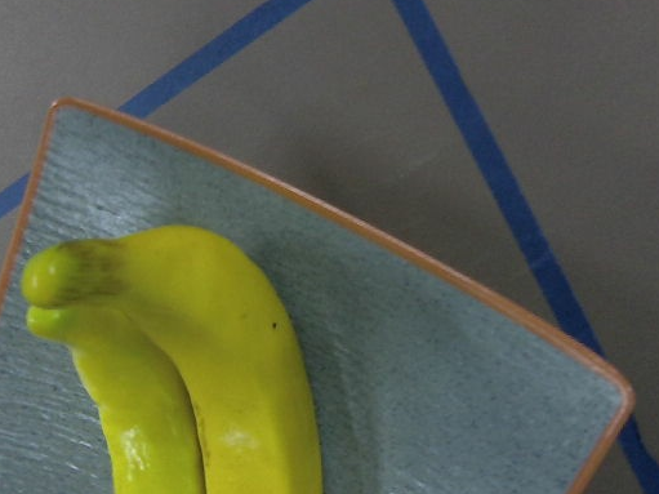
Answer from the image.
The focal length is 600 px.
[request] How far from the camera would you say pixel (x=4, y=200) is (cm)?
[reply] Somewhere near 29.3 cm.
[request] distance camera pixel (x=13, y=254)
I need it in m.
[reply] Roughly 0.222 m.
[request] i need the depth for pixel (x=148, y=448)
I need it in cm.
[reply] It's 21.1 cm away.
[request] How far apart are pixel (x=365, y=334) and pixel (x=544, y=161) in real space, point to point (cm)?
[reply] Roughly 9.6 cm.
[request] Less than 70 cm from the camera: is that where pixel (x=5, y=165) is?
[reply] Yep.
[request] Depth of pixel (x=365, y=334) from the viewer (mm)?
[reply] Depth: 206 mm.
